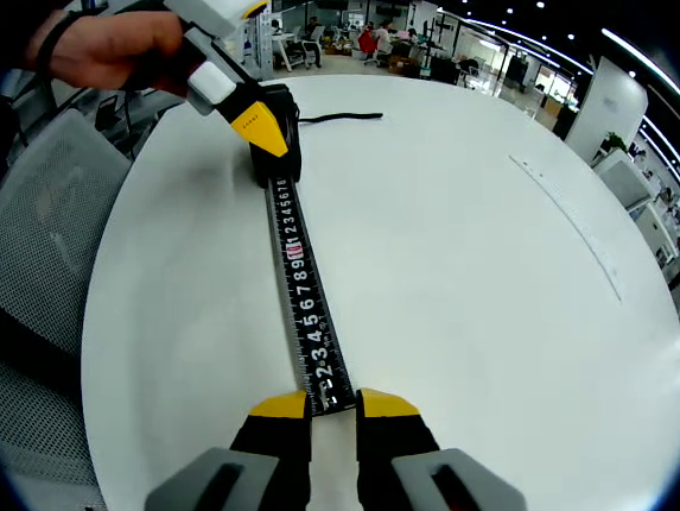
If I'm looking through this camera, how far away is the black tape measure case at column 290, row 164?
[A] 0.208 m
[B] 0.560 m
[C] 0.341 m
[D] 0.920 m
[A] 0.208 m

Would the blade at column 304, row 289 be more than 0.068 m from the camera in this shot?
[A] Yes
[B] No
[A] Yes

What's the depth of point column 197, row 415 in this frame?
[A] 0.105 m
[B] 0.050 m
[A] 0.105 m

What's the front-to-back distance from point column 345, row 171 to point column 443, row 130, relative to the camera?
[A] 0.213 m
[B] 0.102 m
[B] 0.102 m

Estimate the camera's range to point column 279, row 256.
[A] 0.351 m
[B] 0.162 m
[B] 0.162 m

